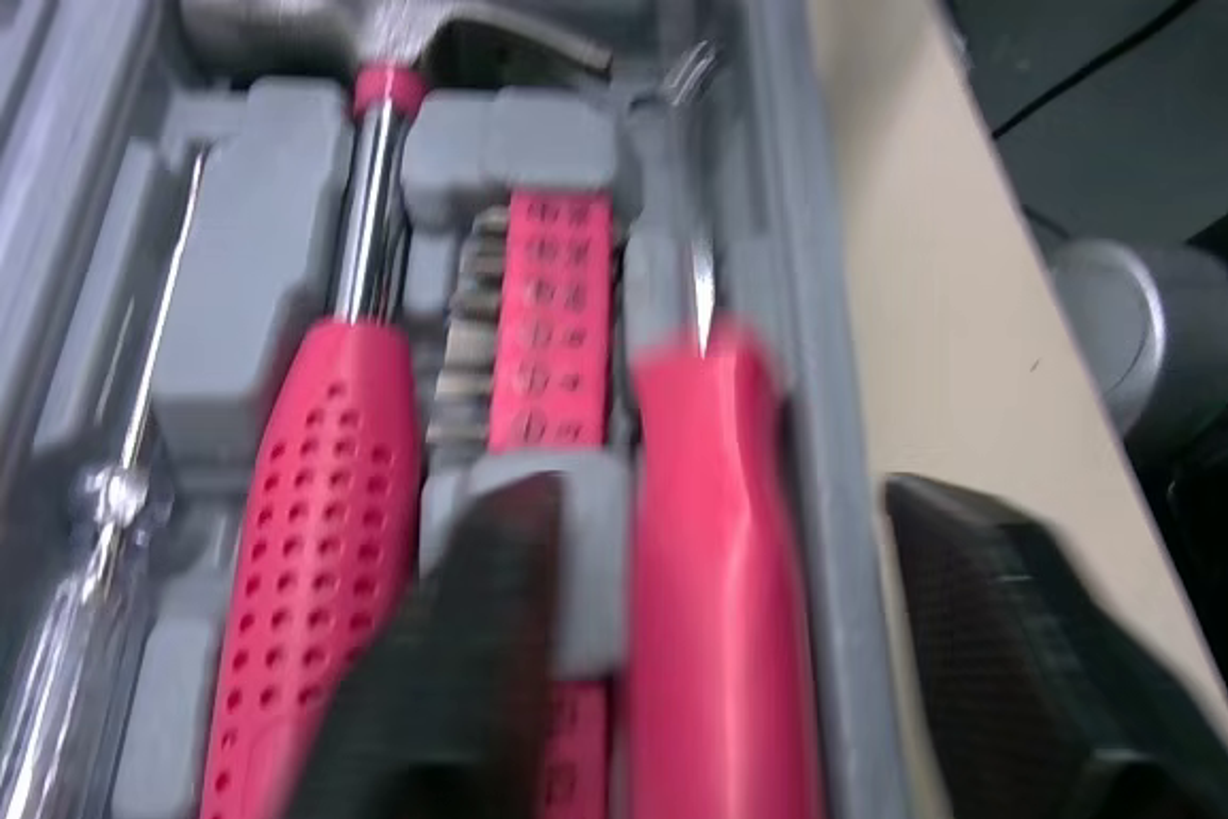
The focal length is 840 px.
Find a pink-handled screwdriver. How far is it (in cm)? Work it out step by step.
Pixel: (711, 703)
Endpoints: (626, 672), (811, 672)
Span in the image = 811 − 626 = 185 px
Real span ≈ 2.2 cm
Distance from the camera = focal length × real span / span in the image = 840 × 2.2 / 185 = 10.0 cm
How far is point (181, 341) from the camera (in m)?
0.118
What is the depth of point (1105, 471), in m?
0.133
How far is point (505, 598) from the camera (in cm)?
8.4
